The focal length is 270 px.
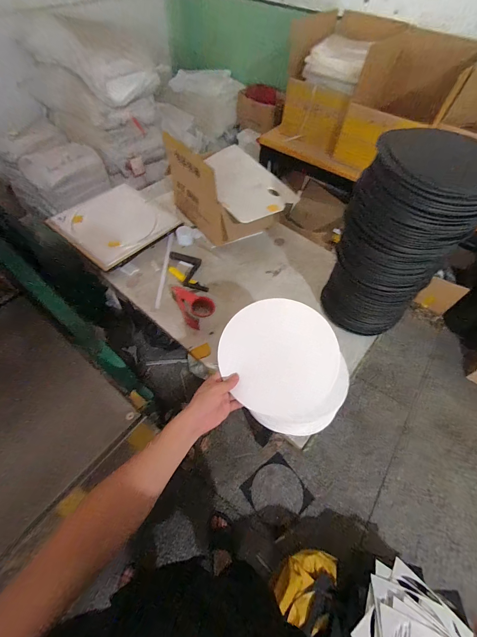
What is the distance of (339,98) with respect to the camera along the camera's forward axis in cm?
144.0

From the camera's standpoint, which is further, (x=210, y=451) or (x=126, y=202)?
(x=210, y=451)

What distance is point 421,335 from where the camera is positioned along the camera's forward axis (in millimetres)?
1929

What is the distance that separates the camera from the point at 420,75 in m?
1.452

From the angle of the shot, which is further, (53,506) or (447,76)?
(447,76)

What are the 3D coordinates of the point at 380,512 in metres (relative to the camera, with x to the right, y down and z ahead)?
(0.664, 0.907, 1.275)

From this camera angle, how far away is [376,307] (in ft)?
2.540

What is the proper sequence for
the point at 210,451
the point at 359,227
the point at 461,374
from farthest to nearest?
the point at 461,374
the point at 210,451
the point at 359,227

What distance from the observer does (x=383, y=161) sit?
57.7cm

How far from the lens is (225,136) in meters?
2.077

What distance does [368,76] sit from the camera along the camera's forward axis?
1551mm

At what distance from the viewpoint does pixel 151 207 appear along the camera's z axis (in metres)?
1.108

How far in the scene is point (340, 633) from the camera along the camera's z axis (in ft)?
2.653

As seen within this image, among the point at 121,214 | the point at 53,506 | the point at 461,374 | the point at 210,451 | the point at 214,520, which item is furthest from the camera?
the point at 461,374

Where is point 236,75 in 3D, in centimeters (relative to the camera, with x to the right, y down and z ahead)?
(-1.2, -193.4, 217.7)

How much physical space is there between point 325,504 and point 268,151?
2.094 metres

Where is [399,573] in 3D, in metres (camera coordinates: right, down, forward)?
(0.565, 0.896, 0.959)

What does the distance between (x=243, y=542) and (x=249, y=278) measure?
1.121 m

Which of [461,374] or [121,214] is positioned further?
[461,374]

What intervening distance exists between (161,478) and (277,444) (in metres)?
1.069

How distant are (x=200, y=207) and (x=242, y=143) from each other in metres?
1.408

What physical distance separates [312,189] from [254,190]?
1.385m

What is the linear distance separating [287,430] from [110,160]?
5.955 ft
